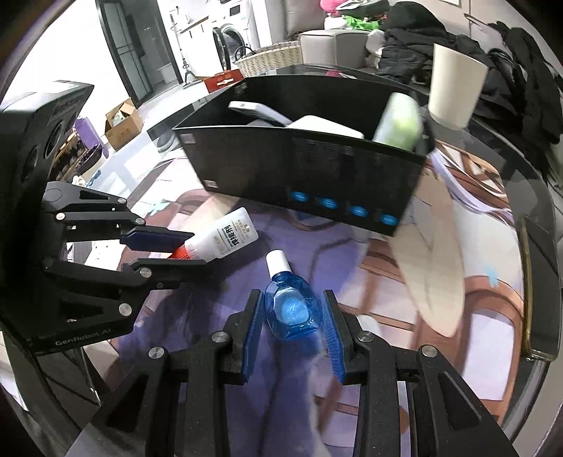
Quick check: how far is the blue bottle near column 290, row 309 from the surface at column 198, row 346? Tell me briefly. That's roughly 55 mm.
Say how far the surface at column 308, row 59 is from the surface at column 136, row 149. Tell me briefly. Around 734 mm, point to point.
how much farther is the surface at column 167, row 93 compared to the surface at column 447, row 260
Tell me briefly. About 1867 mm further away.
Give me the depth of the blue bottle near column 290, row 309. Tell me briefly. Roughly 113 mm from the viewpoint.
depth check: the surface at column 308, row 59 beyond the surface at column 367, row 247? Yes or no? Yes.
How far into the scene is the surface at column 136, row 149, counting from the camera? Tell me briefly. Its depth is about 325 mm.
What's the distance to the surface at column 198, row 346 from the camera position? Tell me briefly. Roughly 71 mm.
